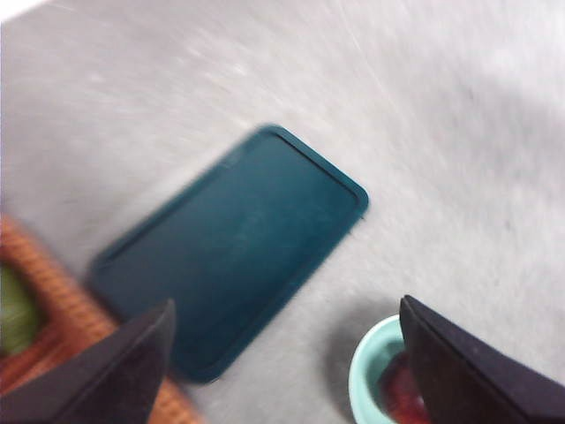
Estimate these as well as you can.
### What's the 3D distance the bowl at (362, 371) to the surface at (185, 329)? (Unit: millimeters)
Roughly 164 millimeters.

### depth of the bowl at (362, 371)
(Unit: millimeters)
Roughly 362 millimeters.

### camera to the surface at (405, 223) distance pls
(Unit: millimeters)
Roughly 440 millimeters.

